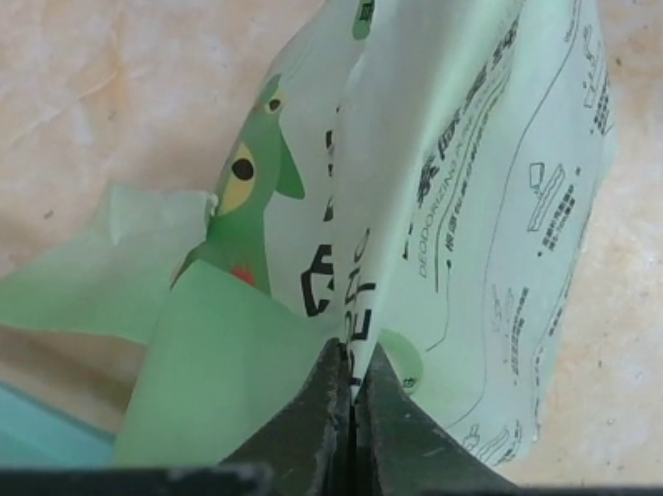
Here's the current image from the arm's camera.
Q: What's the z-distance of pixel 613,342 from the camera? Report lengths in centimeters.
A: 31.8 cm from the camera.
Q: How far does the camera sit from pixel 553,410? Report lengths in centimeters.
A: Approximately 31.4 cm.
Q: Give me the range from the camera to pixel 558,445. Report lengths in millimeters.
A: Somewhere near 311 mm.
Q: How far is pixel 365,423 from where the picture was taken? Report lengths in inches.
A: Its depth is about 3.8 in.
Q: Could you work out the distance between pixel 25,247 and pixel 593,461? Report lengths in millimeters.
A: ~310 mm
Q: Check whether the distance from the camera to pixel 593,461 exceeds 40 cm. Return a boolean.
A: false
